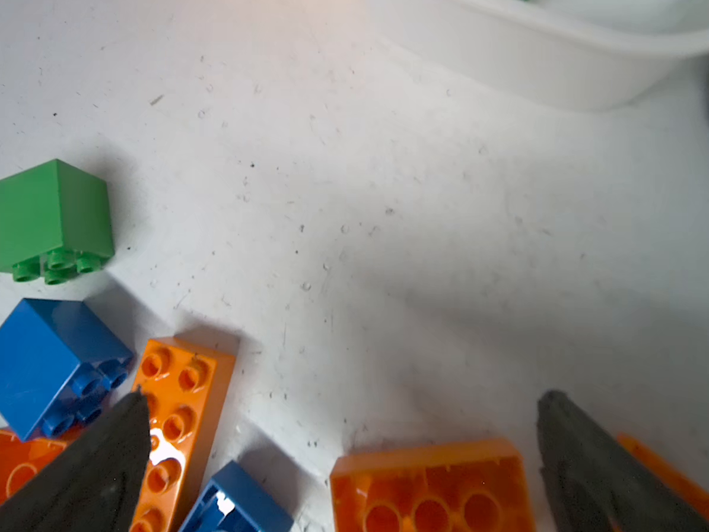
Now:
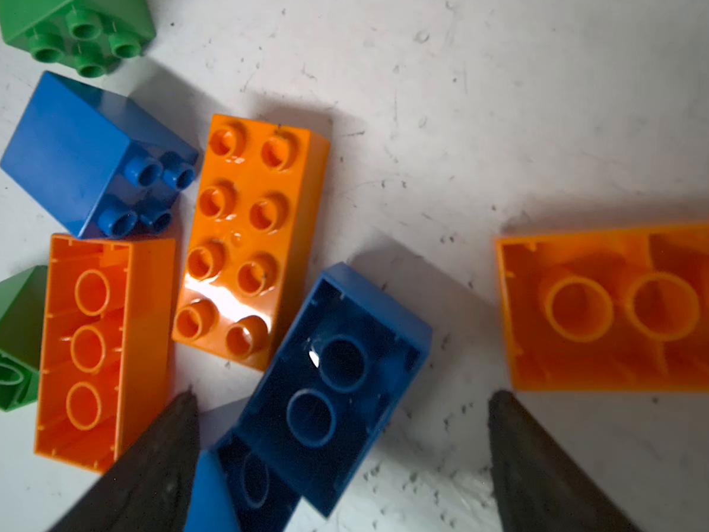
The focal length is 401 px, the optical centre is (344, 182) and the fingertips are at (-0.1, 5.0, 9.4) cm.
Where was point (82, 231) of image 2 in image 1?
[28, 434]
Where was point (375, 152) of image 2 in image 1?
[268, 369]
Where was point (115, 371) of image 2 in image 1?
out of view
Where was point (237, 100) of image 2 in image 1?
[170, 314]
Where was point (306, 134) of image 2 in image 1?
[214, 363]
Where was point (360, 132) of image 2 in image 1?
[258, 352]
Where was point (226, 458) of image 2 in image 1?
out of view
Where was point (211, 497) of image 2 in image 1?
out of view
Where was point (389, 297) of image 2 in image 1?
[264, 494]
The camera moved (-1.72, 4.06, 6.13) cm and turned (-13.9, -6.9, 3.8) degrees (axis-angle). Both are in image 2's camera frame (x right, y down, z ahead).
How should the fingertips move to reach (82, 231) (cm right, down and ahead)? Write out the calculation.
Same point in image 1: (28, 434)
Lens distortion: small, but non-square pixels can throw off triangulation
Depth by eye ~ 11.2 cm
Right of the camera = (x - centre x) * depth / focal length = (82 - 344) * 11.2 / 401 = -7.3 cm
Down from the camera = (y - centre y) * depth / focal length = (231 - 182) * 11.2 / 401 = 1.4 cm
From the fingertips = (right, down, depth) - fingertips = (-7.3, 1.4, 11.2) - (-0.1, 5.0, 9.4) = (-7.2, -3.6, 1.8) cm
If I closed now, would that point be between the fingertips? no
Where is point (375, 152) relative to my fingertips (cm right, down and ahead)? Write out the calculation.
Same point in image 1: (268, 369)
Lens distortion: small, but non-square pixels can throw off triangulation
Depth by eye ~ 12.2 cm
Right of the camera = (x - centre x) * depth / focal length = (375 - 344) * 12.2 / 401 = 0.9 cm
Down from the camera = (y - centre y) * depth / focal length = (152 - 182) * 12.2 / 401 = -0.9 cm
From the fingertips = (right, down, depth) - fingertips = (0.9, -0.9, 12.2) - (-0.1, 5.0, 9.4) = (1.0, -5.9, 2.8) cm
If I closed now, would that point be between the fingertips? no
